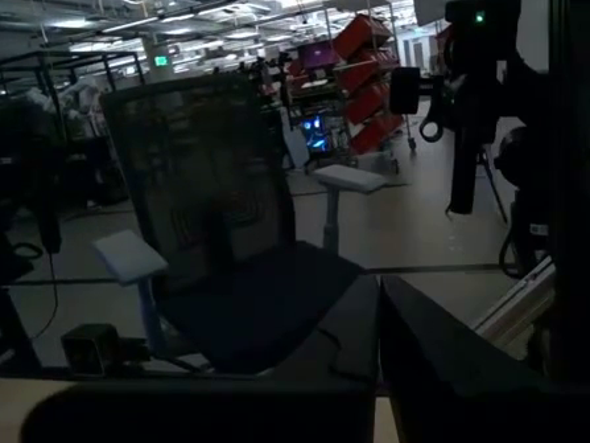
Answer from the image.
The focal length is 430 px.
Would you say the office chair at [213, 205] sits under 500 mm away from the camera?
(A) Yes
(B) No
(B) No
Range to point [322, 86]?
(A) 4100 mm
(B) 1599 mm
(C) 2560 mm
(A) 4100 mm
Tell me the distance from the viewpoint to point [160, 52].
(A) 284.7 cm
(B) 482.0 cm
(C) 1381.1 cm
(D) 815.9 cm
(B) 482.0 cm
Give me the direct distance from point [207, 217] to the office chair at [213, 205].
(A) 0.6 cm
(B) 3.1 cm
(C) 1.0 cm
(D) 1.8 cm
(B) 3.1 cm
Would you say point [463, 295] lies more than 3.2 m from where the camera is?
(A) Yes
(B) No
(B) No
